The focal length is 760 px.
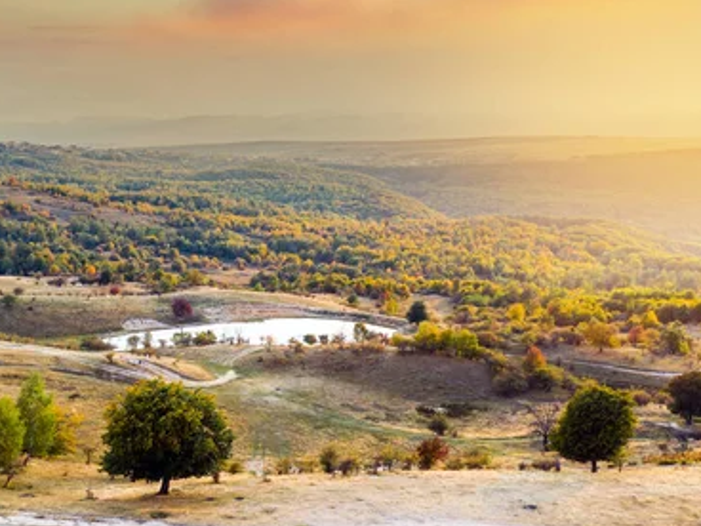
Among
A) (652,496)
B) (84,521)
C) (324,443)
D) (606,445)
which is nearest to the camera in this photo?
(84,521)

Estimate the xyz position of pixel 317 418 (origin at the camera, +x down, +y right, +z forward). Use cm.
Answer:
(1470, -326, 7292)

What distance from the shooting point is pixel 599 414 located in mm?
49048

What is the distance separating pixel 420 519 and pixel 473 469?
554 inches

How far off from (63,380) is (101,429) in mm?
14334

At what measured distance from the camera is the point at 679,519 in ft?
125

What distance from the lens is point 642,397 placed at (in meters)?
82.6

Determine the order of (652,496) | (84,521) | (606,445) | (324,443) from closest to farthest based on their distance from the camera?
(84,521) < (652,496) < (606,445) < (324,443)

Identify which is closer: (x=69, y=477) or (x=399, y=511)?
(x=399, y=511)

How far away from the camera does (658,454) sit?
5849 centimetres

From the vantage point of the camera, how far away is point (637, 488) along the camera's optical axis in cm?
4341

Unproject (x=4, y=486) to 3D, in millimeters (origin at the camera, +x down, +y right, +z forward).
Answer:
(12051, -18593, 40073)

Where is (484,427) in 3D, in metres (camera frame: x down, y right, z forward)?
(16.07, 12.96, 76.68)

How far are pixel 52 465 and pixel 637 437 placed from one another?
48213 mm

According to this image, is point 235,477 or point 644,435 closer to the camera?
point 235,477

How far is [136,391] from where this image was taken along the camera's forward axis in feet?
135

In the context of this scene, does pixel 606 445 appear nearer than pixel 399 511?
No

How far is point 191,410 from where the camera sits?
40.7 metres

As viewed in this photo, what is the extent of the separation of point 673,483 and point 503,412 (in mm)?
36863

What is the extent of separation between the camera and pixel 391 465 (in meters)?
50.5

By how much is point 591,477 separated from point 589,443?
2.73m

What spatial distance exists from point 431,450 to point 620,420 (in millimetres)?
11958

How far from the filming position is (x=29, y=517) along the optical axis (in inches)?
1336
